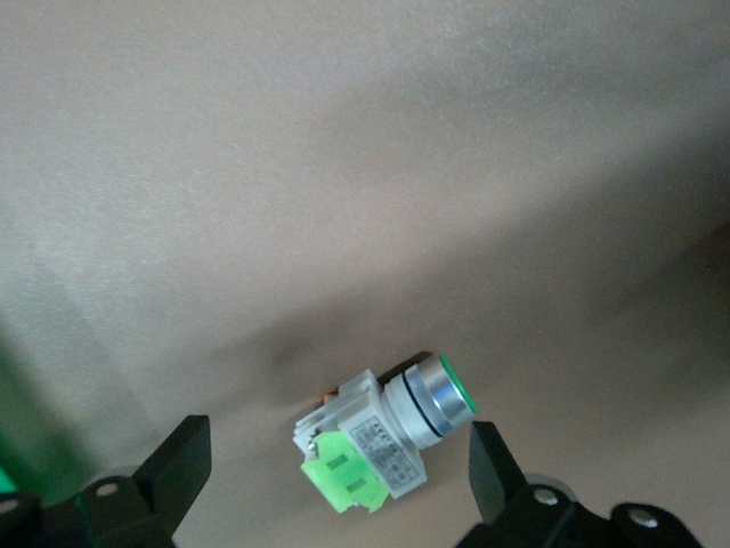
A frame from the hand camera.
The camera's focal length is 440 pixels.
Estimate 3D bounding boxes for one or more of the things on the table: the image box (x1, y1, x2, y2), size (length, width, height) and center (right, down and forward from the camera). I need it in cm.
green white push button switch: [293, 355, 476, 513], [6.2, 3.8, 2.8], [0.9, 5.5, 16.5] cm

